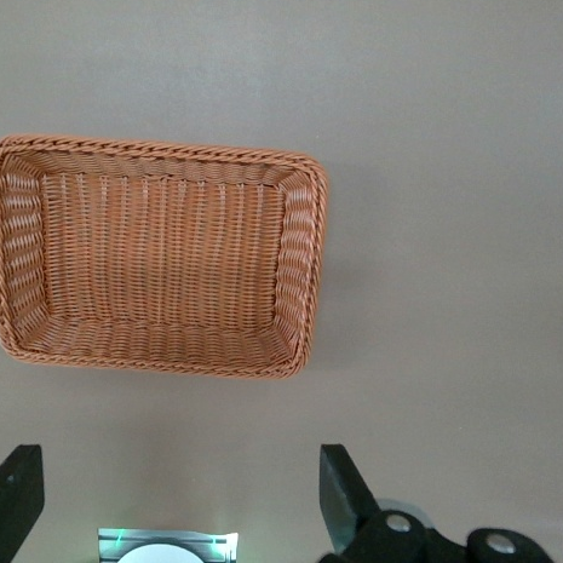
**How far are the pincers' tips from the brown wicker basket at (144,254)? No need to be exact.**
about 16 in

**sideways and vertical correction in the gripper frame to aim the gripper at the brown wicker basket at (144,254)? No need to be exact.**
3 in to the left; 2 in up

